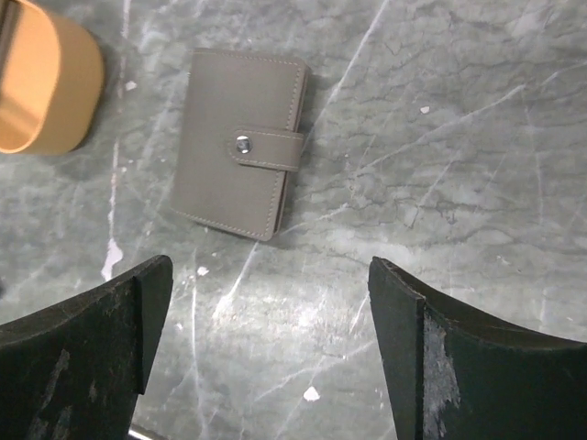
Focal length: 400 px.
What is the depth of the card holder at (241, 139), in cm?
23.7
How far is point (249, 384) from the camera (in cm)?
26.5
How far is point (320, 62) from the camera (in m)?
0.231
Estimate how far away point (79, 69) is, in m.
0.264
